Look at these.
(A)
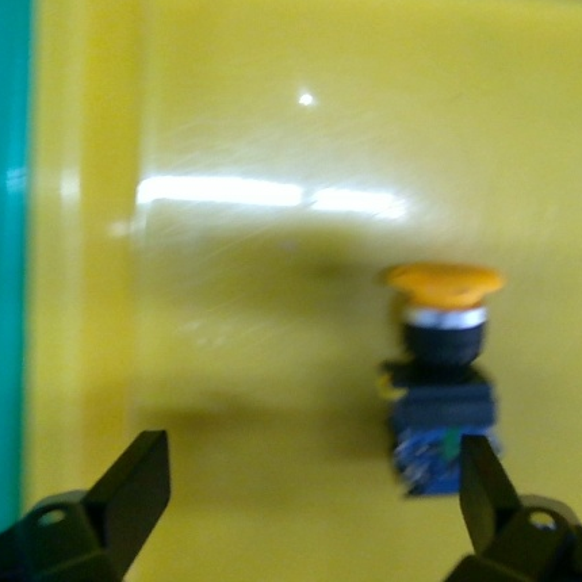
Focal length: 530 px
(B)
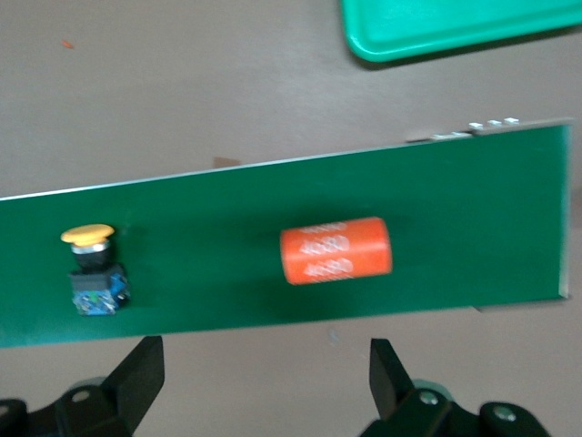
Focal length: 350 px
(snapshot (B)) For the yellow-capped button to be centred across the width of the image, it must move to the right.
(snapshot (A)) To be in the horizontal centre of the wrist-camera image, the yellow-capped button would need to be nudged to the left.
